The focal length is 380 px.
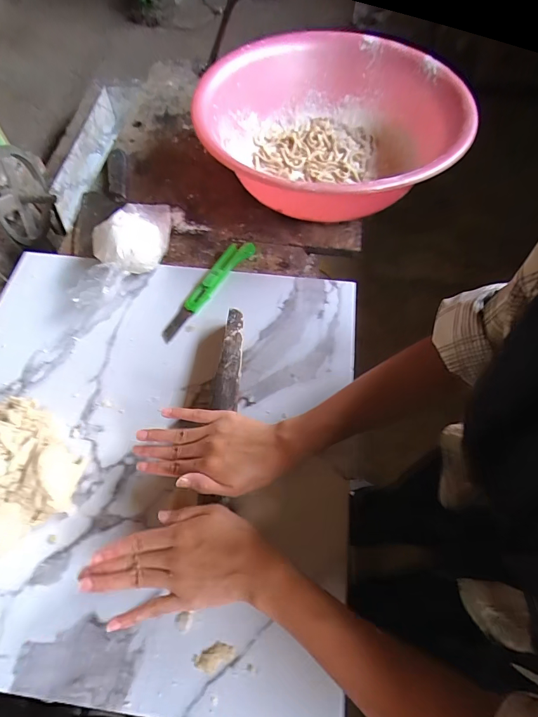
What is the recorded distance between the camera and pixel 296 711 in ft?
1.08

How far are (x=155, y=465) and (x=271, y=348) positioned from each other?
20.0cm

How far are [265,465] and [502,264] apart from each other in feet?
5.49

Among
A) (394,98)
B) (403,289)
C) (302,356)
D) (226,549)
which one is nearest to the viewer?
(226,549)

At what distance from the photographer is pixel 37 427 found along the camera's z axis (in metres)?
0.41

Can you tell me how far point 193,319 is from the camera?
0.51 meters

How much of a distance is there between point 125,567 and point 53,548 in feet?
0.34

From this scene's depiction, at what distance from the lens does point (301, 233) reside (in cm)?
60.2

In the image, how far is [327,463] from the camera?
426 millimetres

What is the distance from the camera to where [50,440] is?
0.40 metres

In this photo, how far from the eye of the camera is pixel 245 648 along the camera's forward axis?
35.0 cm

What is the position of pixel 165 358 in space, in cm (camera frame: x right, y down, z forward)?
(-13.3, 0.0, 49.0)

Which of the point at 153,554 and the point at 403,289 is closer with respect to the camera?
the point at 153,554

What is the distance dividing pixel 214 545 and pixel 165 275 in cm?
37.6

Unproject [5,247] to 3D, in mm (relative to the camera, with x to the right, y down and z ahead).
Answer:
(-596, -250, 859)

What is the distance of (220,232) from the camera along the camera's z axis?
607 millimetres

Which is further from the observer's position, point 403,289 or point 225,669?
point 403,289

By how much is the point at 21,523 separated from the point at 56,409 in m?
0.13

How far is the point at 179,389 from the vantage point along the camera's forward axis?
1.535 ft

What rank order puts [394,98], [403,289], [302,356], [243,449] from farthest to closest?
[403,289] → [394,98] → [302,356] → [243,449]

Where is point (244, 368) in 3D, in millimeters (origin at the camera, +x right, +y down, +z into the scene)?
(-31, 12, 482)

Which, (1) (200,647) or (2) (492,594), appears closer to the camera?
(1) (200,647)

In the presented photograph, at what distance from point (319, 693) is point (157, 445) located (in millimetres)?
270
